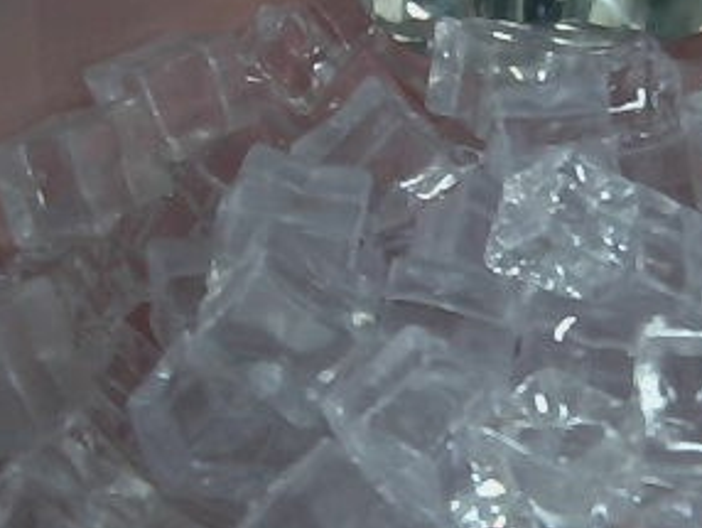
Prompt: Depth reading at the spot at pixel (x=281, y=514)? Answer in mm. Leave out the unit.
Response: 180

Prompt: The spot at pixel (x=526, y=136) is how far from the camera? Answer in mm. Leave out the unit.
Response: 230

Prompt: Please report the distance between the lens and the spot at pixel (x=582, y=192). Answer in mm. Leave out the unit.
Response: 214

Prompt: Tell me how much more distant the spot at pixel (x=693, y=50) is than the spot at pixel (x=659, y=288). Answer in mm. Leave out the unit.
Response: 37

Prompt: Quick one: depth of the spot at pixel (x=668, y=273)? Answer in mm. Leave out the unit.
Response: 206

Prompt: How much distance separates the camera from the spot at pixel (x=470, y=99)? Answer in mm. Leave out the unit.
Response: 236

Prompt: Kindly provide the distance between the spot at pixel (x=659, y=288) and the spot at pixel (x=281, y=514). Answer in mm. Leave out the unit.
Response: 79

